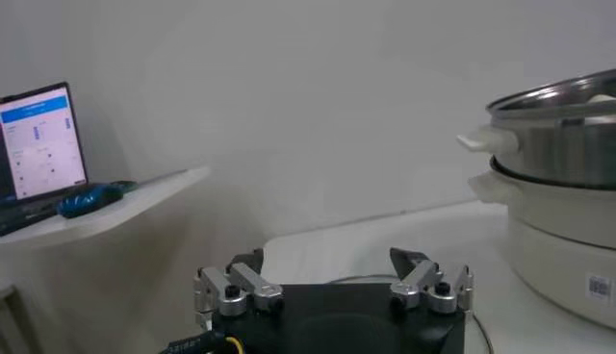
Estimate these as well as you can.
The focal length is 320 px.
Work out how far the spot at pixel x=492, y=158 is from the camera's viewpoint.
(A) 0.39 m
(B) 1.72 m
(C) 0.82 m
(A)
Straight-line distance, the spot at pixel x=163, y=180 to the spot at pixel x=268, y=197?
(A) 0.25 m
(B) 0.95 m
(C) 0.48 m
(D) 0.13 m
(A)
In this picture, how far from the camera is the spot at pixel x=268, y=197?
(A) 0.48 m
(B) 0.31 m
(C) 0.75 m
(C)
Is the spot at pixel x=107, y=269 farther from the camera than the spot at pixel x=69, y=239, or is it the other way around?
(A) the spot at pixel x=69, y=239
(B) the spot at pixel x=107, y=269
(B)
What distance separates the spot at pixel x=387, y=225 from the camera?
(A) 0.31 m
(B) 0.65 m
(B)
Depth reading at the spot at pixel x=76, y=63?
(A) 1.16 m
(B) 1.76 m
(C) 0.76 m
(C)
